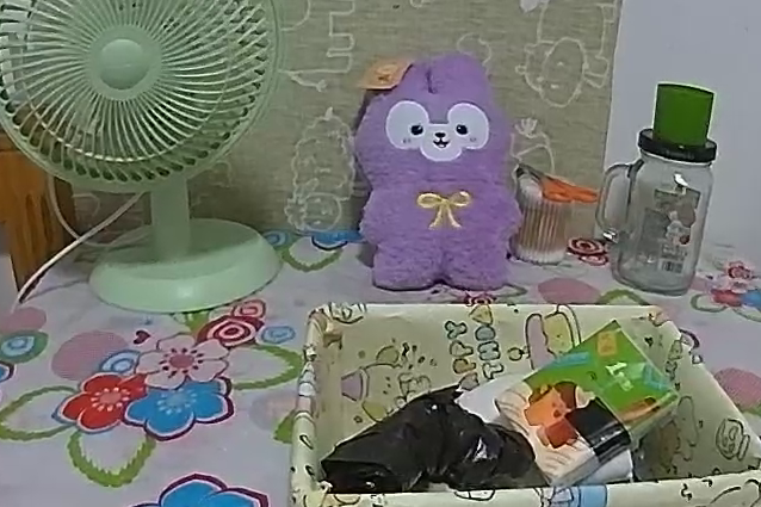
pixel of the green tissue pack ... (604, 371)
width (the purple plush bunny) ... 4.9in.
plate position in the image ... Not in view.
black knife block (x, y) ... Black knife block not found.
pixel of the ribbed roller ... Not visible.
pixel of the green lid ... (685, 116)
green desk fan pixel ... (132, 91)
